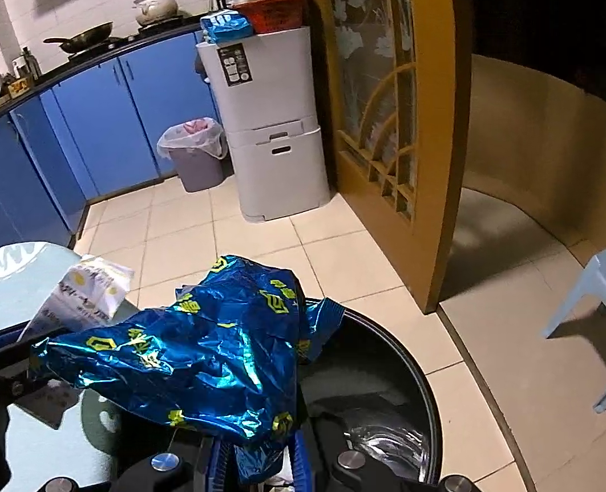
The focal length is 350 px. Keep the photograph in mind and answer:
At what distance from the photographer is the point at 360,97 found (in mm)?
984

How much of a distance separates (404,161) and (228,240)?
0.718m

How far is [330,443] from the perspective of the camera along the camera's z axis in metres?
0.081

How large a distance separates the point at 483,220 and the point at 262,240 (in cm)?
83.7

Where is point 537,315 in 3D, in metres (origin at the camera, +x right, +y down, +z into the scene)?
(0.695, 0.165, 0.845)

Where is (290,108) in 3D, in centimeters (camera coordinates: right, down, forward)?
(-3.2, -47.4, 113.4)

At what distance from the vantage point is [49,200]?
1.274 metres

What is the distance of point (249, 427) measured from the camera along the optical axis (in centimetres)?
7.8

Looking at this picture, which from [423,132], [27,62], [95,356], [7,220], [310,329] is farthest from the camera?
[27,62]

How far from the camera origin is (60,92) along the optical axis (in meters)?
1.304

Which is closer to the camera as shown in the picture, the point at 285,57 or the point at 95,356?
the point at 95,356

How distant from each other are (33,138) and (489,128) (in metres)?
1.957

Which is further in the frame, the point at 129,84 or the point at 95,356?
the point at 129,84

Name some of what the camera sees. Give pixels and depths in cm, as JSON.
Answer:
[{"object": "crumpled blue foil snack bag", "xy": [201, 364], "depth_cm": 8.3}]

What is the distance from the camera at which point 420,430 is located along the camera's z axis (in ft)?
0.576

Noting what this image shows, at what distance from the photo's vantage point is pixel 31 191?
1.129 m

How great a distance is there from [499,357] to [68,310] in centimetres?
92.2

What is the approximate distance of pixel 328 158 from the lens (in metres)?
1.386
